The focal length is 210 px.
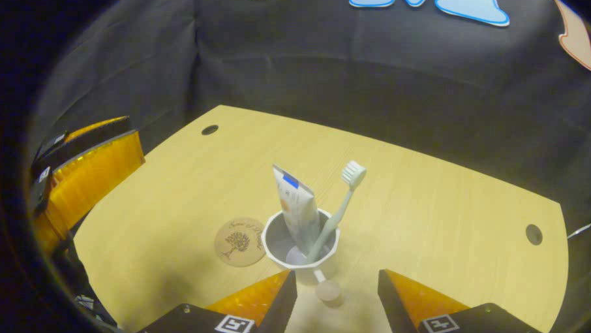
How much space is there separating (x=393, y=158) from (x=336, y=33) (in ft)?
1.22

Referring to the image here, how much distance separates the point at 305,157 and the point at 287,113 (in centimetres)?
32.0

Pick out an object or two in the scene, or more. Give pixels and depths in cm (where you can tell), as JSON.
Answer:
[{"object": "flat toothpaste tube", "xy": [297, 207]}, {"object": "wood-grain desktop", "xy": [443, 212], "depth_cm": 27.4}, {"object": "faceted white cup", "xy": [301, 245]}, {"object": "round cork-like coaster", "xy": [240, 241], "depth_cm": 28.7}]

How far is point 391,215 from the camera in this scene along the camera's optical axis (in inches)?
11.46

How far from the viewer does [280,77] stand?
62.4cm

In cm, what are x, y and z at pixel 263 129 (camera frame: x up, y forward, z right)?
(10.9, 54.5, -8.3)

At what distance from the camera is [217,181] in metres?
0.41

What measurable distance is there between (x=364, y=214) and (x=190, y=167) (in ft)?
1.28

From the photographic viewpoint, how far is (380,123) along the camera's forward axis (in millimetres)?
493

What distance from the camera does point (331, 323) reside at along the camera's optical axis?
177mm

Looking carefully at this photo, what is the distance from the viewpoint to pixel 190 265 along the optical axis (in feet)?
0.87

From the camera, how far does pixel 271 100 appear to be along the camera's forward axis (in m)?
0.71

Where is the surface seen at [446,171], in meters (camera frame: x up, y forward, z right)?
(-0.001, 0.352, 0.297)

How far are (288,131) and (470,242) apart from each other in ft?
1.52

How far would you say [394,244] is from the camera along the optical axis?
24.9cm

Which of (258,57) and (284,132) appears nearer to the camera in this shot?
(284,132)

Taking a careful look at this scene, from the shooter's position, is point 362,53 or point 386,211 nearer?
point 386,211
